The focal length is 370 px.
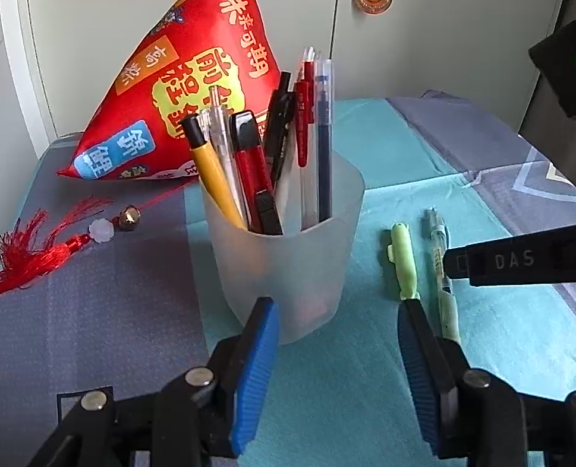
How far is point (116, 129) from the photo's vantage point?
0.217 meters

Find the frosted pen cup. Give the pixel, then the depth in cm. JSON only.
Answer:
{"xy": [283, 257], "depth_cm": 14.8}

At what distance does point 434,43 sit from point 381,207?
500 mm

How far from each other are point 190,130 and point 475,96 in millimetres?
764

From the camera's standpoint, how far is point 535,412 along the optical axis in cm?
6.0

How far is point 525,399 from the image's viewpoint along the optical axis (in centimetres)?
6.4

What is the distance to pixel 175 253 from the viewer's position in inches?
9.93

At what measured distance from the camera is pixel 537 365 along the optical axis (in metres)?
0.184

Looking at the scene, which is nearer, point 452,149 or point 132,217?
point 132,217

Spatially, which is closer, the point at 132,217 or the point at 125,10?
the point at 132,217

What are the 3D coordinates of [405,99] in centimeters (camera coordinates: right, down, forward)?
(15.1, -17.7, 43.9)

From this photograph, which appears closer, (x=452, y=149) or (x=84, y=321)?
(x=84, y=321)

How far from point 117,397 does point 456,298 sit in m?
0.223

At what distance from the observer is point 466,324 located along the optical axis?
0.693 ft

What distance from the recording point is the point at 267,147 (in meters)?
0.179

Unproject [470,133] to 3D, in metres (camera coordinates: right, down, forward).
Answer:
(0.214, -0.119, 0.382)

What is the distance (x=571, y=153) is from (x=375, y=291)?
31.06 inches

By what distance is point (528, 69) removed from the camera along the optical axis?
0.655 m

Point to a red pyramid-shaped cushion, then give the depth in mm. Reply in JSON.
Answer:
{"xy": [188, 79], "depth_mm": 224}
